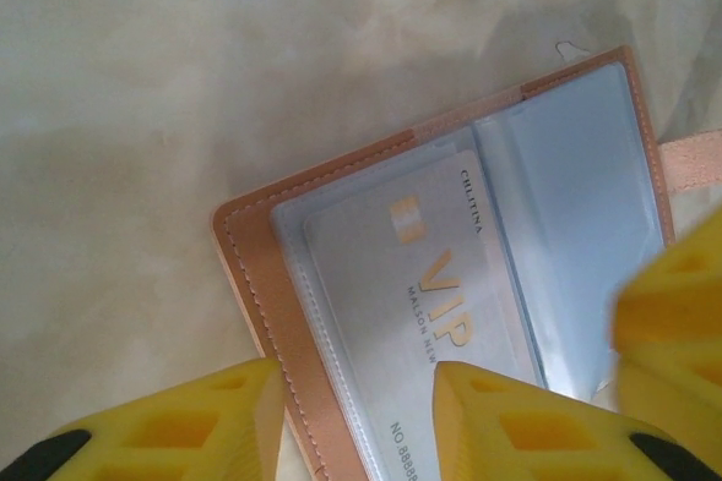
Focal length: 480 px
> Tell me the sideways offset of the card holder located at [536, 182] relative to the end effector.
Right: 5.3 cm
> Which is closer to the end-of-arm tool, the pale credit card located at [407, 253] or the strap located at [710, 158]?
The pale credit card
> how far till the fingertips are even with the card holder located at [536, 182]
About 6.4 cm
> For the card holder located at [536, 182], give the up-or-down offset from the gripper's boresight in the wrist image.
Up: 1.6 cm
